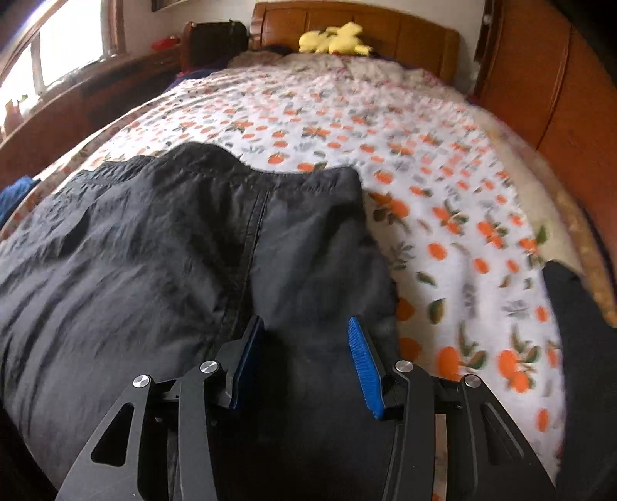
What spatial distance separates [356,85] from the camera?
0.63 metres

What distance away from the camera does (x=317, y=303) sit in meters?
0.13

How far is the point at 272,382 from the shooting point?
10.4 cm

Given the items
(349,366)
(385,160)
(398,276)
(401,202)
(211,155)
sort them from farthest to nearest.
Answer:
1. (385,160)
2. (401,202)
3. (211,155)
4. (398,276)
5. (349,366)

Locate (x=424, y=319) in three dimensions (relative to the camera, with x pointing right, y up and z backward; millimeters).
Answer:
(88, -44, -161)

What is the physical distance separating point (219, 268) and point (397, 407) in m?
0.12

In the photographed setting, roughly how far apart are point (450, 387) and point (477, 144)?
53.2 cm

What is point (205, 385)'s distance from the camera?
6.8 centimetres

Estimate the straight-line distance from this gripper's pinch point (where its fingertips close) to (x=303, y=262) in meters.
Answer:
0.04

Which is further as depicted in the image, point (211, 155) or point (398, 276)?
point (211, 155)

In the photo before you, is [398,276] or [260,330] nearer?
[260,330]

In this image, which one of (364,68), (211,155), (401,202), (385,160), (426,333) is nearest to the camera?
(426,333)

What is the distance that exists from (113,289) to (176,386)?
109 mm

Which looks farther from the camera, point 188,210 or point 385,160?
point 385,160

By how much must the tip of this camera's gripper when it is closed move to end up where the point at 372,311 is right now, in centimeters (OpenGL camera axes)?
(3.5, 0.8, -0.1)

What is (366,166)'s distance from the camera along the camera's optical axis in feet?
0.93

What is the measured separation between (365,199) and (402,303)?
0.12 metres

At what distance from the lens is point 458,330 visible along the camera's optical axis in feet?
0.51

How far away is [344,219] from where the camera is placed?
16.6 centimetres

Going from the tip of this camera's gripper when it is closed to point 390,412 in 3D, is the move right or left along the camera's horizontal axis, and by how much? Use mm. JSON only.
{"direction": "right", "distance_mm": 25}

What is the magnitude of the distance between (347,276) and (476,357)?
0.13 metres

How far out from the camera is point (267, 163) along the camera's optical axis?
278 mm

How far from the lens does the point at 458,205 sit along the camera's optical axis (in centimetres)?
25.2

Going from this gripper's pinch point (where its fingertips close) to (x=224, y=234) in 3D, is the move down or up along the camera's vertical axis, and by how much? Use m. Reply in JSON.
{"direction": "up", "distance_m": 0.056}

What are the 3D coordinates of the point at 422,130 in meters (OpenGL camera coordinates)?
(0.240, 0.278, -0.404)

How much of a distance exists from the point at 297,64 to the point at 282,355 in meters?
1.41

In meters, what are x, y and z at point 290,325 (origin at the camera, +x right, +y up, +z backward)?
(-0.010, -0.034, -0.123)
